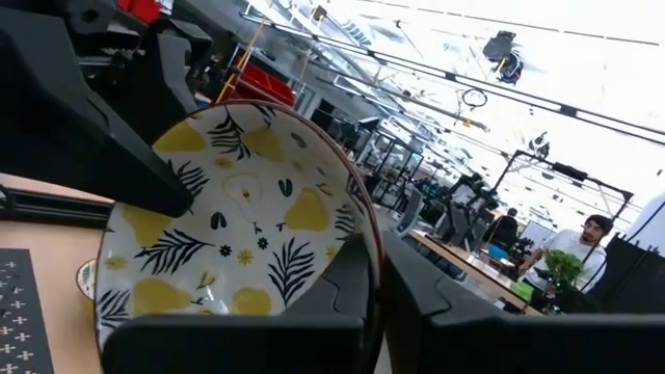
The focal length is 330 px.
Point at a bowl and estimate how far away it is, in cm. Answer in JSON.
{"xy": [232, 259], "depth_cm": 14.4}
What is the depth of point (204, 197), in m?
0.143
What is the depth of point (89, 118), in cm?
11.1
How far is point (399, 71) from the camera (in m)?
4.777
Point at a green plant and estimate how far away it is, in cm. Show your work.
Location: (564, 264)
Edges: (563, 251), (563, 284)
Apparent span = 284 - 251 = 33 px
Actual span ≈ 23.0 cm
Depth = focal length * actual span / apparent span = 330 * 23.0 / 33 = 230.0 cm
